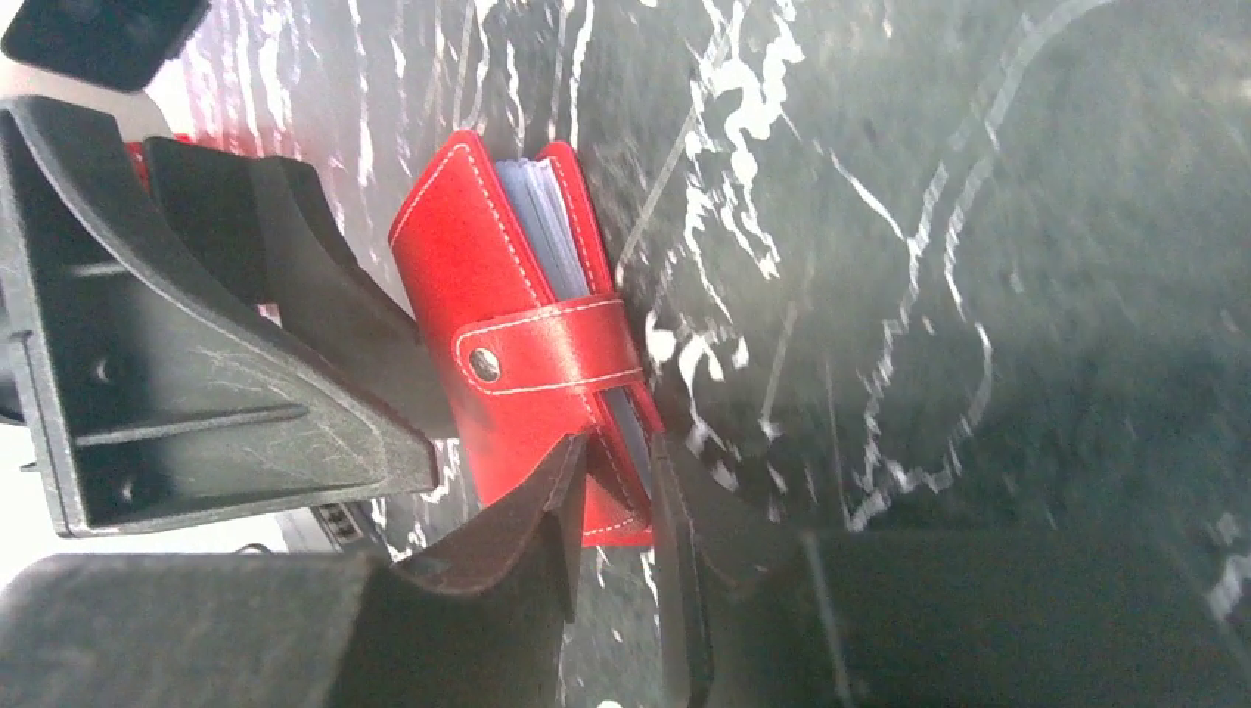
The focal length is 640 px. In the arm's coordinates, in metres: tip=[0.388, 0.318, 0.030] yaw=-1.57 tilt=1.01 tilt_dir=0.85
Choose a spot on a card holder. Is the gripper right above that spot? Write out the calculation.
Card holder: at (536, 353)
Going straight down, the gripper lands at: (618, 442)
Gap right in the image ≈ -0.017 m
Gap up in the image ≈ 0.020 m
Image right, in the arm's axes = (cos(yaw), sin(yaw)) = (cos(-1.57), sin(-1.57)) = (0.001, -1.000)
Image up, in the arm's axes = (-sin(yaw), cos(yaw)) = (1.000, 0.001)
Move = gap right × image right + gap up × image up = -0.017 × (0.001, -1.000) + 0.020 × (1.000, 0.001) = (0.020, 0.017) m
Goal = tip + move = (0.388, 0.318) + (0.020, 0.017) = (0.408, 0.335) m
Length of the move = √(0.020² + 0.017²) = 0.026 m
Lined up (within 0.02 m)? 0.026 ≥ 0.02, so no
